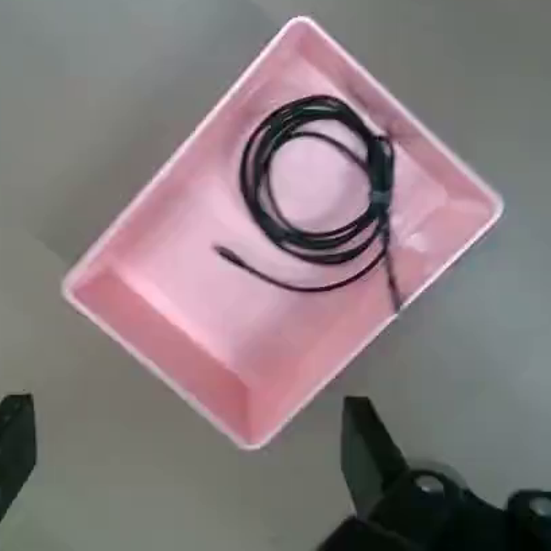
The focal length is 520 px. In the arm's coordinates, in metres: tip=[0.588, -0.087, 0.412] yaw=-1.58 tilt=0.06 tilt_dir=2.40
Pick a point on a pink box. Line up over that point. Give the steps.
Pink box: at (248, 348)
Spot straight below the gripper: (234, 216)
Error right in the picture ≈ 0.015 m
Error up in the picture ≈ -0.149 m
Picture right, in the arm's axes = (cos(yaw), sin(yaw)) = (cos(-1.58), sin(-1.58)) = (-0.009, -1.000)
Picture up, in the arm's axes = (-sin(yaw), cos(yaw)) = (1.000, -0.009)
Move = error right × picture right + error up × picture up = 0.015 × (-0.009, -1.000) + (-0.149) × (1.000, -0.009) = (-0.149, -0.014) m
Target = tip + move = (0.588, -0.087) + (-0.149, -0.014) = (0.439, -0.101) m
Distance to move = √((-0.149)² + (-0.014)²) = 0.150 m
Lined up before moving (within 0.02 m)? 0.150 ≥ 0.02, so no
